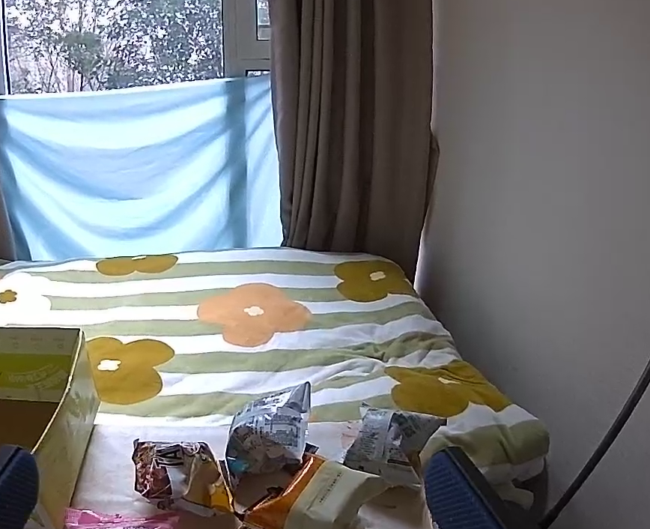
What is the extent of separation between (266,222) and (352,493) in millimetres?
1453

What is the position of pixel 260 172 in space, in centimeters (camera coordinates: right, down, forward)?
(-23.5, -34.8, 170.2)

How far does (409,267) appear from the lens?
1.684m

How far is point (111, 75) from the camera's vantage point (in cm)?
145.7

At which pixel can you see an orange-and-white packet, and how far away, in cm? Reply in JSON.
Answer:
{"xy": [318, 503], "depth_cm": 37.5}

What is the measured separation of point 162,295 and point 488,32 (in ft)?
3.847

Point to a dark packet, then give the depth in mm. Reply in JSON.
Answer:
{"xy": [180, 476], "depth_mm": 411}

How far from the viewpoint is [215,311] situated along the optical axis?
1.171 metres

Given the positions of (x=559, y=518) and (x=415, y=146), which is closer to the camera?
(x=559, y=518)

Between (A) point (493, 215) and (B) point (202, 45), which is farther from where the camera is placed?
(B) point (202, 45)

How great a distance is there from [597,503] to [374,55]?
1395 millimetres

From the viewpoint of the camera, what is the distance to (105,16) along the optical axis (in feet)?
4.490

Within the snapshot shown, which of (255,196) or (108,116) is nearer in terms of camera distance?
(108,116)

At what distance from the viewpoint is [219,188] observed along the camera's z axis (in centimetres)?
168.8

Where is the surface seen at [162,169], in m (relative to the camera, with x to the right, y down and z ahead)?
(-0.586, -0.363, 1.607)

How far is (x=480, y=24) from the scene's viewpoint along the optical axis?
3.672ft

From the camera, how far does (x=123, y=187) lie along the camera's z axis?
1594 millimetres

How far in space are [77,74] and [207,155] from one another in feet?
1.939

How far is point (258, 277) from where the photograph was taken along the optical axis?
1342mm
